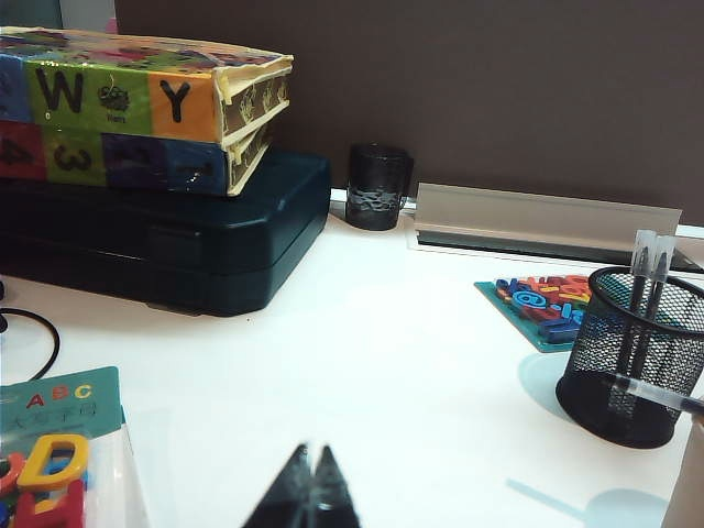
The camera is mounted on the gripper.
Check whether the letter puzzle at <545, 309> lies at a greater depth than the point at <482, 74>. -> Nope.
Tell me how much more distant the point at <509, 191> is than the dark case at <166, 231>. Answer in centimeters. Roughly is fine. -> Approximately 32 centimeters.
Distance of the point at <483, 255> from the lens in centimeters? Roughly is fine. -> It's 62 centimeters away.
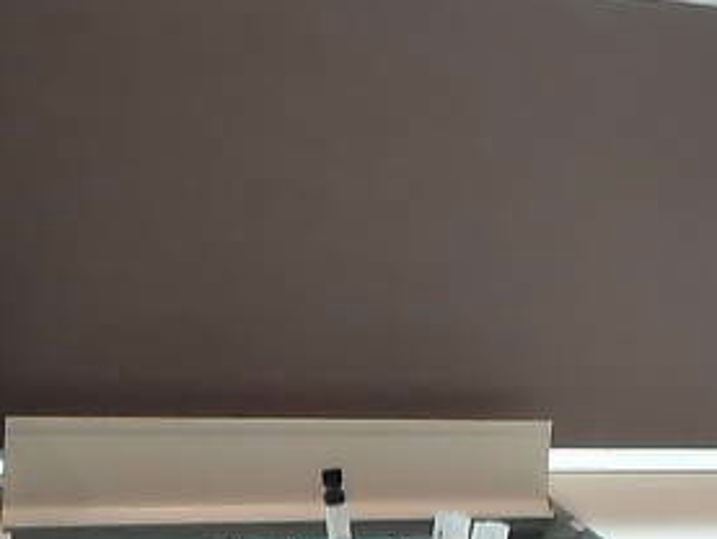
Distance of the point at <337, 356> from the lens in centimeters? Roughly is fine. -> It's 79 centimeters away.
